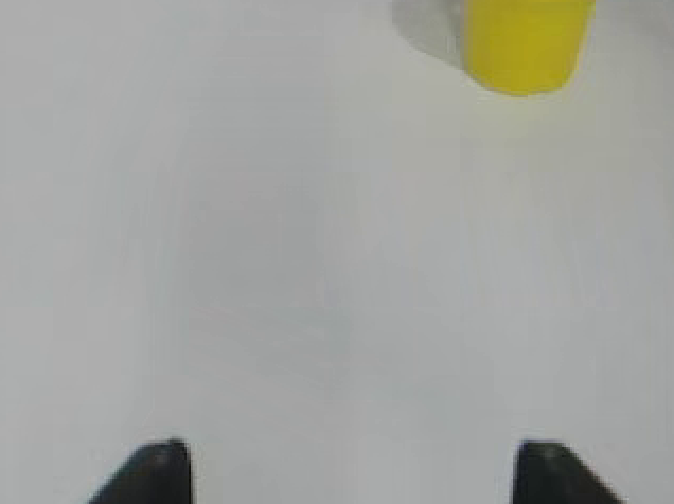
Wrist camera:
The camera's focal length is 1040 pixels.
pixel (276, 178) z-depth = 41.0cm.
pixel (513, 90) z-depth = 44.3cm.
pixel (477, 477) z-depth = 32.2cm.
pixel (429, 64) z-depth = 46.0cm.
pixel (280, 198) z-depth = 40.3cm.
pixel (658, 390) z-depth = 34.4cm.
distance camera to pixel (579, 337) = 35.9cm.
